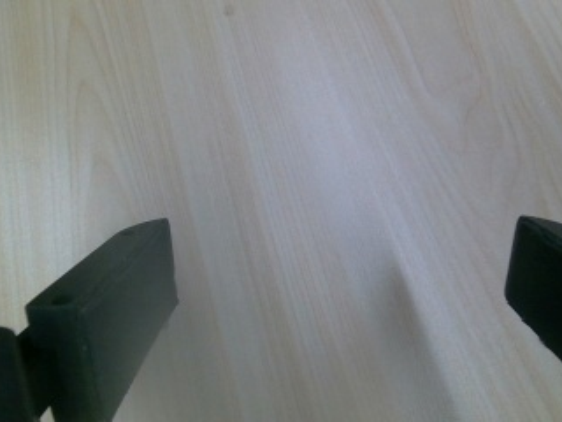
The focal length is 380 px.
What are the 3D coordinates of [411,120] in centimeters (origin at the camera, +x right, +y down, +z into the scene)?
(6.1, -4.2, 17.4)

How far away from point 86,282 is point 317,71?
149 millimetres

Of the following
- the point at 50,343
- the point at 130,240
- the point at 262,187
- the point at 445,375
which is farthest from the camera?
the point at 262,187

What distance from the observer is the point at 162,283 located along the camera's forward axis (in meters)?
0.094

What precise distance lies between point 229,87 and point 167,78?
0.104 ft

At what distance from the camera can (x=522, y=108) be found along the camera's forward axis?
0.170 m

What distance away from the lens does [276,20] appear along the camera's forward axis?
19.5 centimetres

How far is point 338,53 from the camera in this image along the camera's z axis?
18.6cm

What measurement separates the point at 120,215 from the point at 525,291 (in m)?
0.161

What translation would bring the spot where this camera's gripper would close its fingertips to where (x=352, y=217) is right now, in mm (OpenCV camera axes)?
(15, -4, 55)

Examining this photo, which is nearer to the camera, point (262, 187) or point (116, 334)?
point (116, 334)

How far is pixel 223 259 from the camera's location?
0.168m

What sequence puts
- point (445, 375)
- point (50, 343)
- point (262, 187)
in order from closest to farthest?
point (50, 343) → point (445, 375) → point (262, 187)

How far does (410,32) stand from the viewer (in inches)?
7.29

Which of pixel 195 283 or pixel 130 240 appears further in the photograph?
pixel 195 283

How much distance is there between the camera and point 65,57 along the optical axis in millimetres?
201

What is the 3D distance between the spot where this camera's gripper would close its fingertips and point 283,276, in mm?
59

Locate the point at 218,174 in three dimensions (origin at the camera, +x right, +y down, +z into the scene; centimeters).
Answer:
(-2.8, -1.7, 17.8)

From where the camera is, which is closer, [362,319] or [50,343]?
[50,343]

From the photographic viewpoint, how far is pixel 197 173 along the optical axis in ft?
0.587

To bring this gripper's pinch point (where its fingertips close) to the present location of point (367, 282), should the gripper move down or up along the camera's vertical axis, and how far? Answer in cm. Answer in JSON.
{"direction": "down", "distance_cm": 2.4}

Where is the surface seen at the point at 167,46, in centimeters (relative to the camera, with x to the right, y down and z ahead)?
(-5.7, -8.3, 19.7)

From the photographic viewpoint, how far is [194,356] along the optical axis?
6.32 inches

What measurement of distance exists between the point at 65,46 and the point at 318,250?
16.7 cm

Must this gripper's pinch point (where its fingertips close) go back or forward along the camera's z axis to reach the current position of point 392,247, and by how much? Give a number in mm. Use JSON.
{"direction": "forward", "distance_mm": 50}

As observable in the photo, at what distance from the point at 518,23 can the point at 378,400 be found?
188mm

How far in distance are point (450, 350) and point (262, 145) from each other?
0.120 meters
